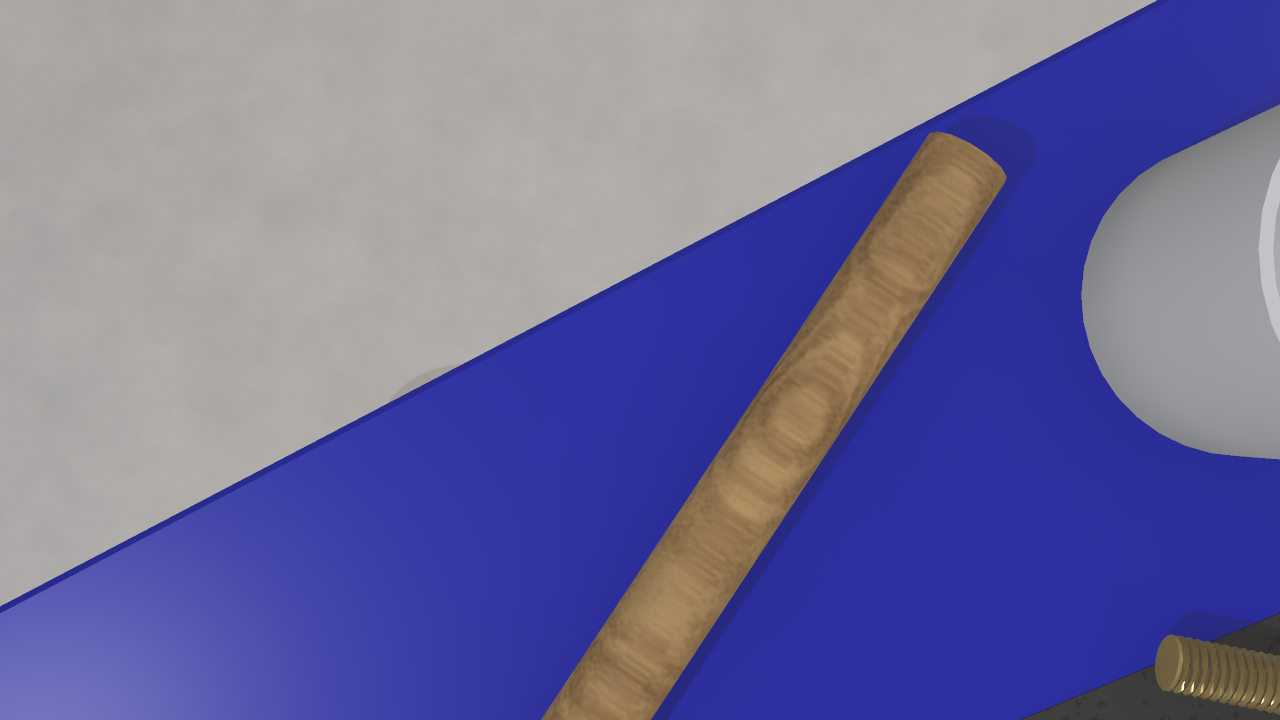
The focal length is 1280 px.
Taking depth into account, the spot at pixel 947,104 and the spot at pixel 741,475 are 29.1 inches apart.
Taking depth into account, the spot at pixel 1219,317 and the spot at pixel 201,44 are 35.4 inches apart.
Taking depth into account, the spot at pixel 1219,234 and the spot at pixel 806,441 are 4.5 inches apart.
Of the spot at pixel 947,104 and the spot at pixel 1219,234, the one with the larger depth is the spot at pixel 947,104.
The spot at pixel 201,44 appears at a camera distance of 39.8 inches.
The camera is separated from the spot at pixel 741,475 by 13.5 inches.
